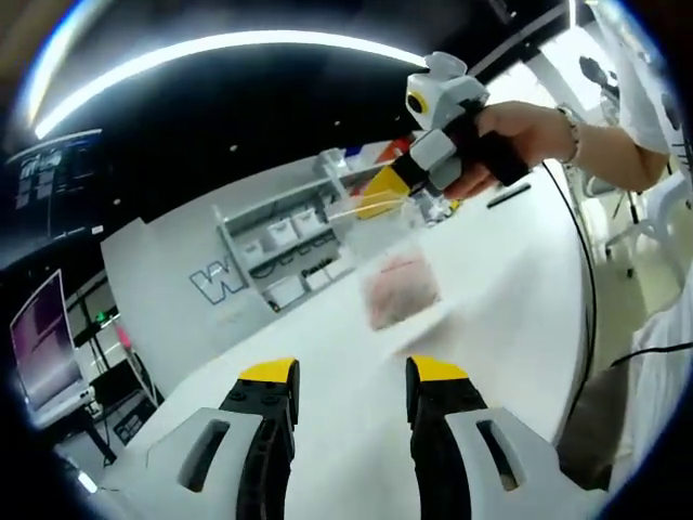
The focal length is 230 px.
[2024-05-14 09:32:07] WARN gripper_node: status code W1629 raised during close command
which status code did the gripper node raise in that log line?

W1629

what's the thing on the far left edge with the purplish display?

a screen

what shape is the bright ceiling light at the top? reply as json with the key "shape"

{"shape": "curved strip"}

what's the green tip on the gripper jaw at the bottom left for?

that tip is yellow, not green; probably for gripping

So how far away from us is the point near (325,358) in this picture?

30.0cm.

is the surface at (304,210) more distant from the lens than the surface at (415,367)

Yep.

